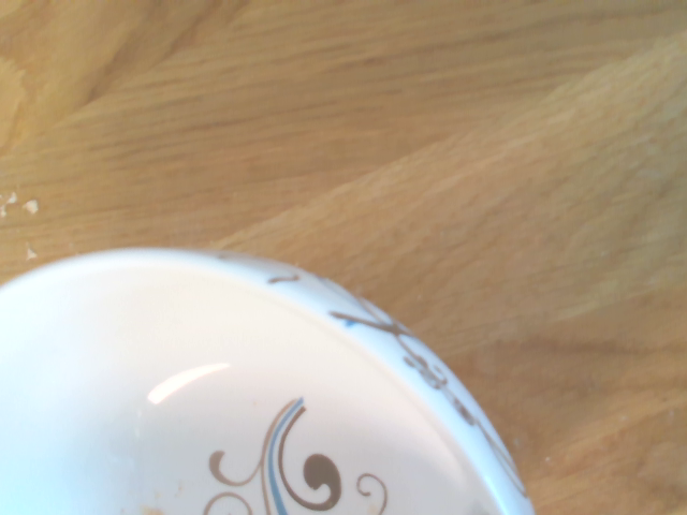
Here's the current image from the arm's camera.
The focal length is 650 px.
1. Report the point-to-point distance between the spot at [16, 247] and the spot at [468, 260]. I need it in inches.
approximately 5.4 inches
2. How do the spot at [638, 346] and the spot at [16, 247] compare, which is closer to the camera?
the spot at [638, 346]
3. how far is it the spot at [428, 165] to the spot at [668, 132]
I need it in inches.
approximately 2.1 inches
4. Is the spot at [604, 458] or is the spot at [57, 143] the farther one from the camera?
the spot at [57, 143]
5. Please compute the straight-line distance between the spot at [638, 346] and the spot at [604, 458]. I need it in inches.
approximately 1.1 inches
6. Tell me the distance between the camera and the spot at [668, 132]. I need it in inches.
approximately 5.6 inches
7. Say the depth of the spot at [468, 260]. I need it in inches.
approximately 6.3 inches
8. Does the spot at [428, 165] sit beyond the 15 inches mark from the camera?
nope
